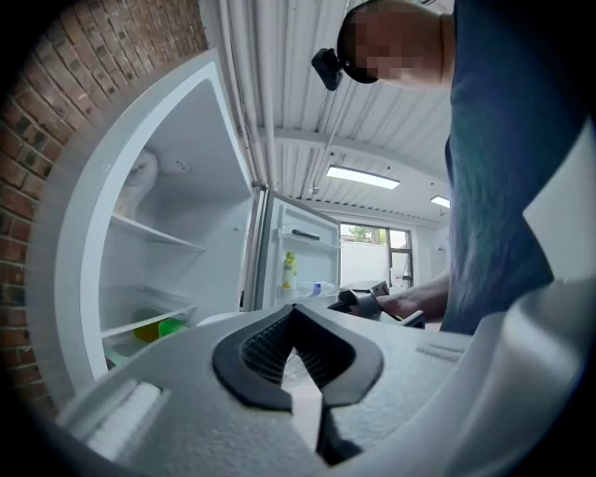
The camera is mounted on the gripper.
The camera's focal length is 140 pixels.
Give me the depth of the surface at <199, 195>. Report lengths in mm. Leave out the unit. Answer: 462
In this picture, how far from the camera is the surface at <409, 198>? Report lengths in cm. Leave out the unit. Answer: 289.3
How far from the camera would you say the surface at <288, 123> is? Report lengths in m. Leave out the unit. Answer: 1.564
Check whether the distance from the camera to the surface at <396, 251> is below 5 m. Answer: Yes
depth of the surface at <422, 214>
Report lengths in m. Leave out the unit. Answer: 3.508
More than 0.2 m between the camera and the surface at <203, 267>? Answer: Yes
